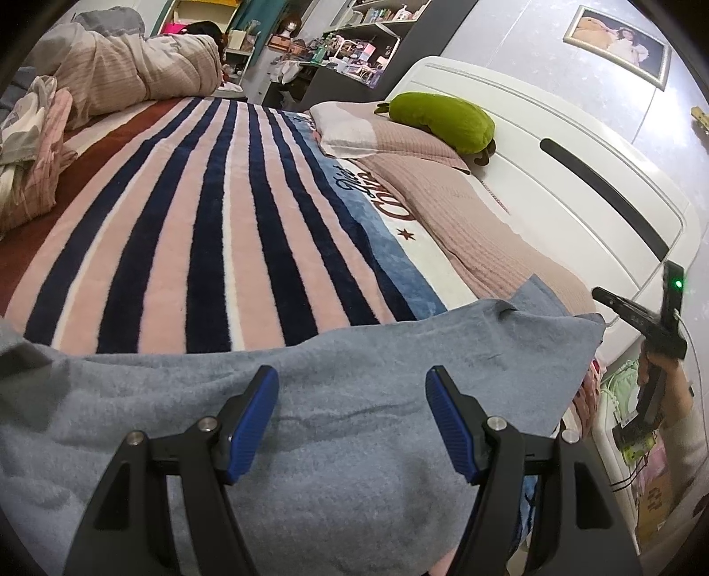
the striped blanket @ x=212, y=231-the white headboard @ x=554, y=156 closer to camera ... the striped blanket
the spot at pixel x=514, y=331-the green plush cushion @ x=438, y=119 closer to camera ... the spot at pixel x=514, y=331
the spot at pixel x=509, y=443-the ribbed beige cover @ x=470, y=217 closer to camera ... the spot at pixel x=509, y=443
the spot at pixel x=354, y=397-the spot at pixel x=455, y=409 closer to camera ... the spot at pixel x=455, y=409
